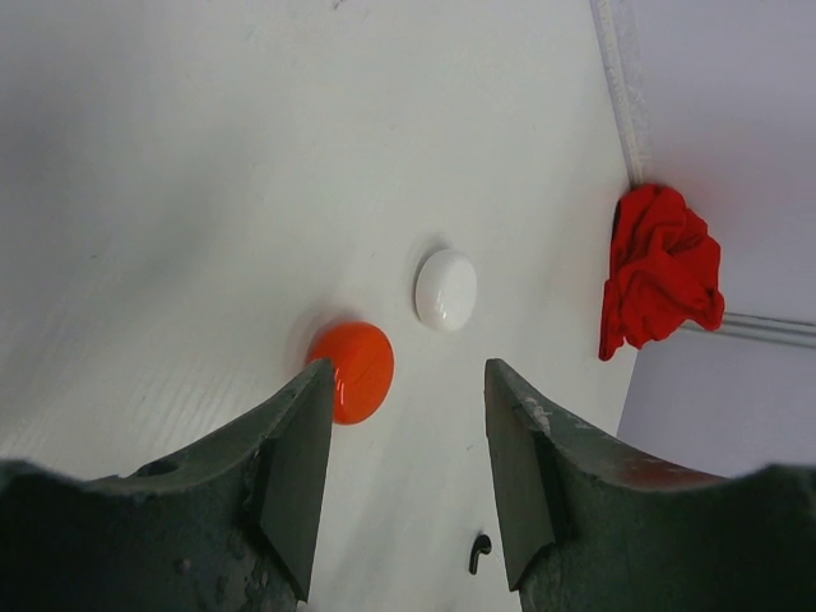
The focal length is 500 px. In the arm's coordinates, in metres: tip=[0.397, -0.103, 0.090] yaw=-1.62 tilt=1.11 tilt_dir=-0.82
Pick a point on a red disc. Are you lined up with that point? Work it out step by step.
Red disc: at (358, 347)
Spot straight below the gripper: (242, 332)
Error right in the image ≈ 0.047 m
Error up in the image ≈ -0.014 m
Image right, in the arm's axes = (cos(yaw), sin(yaw)) = (cos(-1.62), sin(-1.62)) = (-0.049, -0.999)
Image up, in the arm's axes = (-sin(yaw), cos(yaw)) = (0.999, -0.049)
Move = error right × image right + error up × image up = 0.047 × (-0.049, -0.999) + (-0.014) × (0.999, -0.049) = (-0.016, -0.046) m
New position = tip + move = (0.397, -0.103) + (-0.016, -0.046) = (0.381, -0.149) m
Distance to move = √((-0.016)² + (-0.046)²) = 0.049 m
Lined up (within 0.02 m)? 0.049 ≥ 0.02, so no
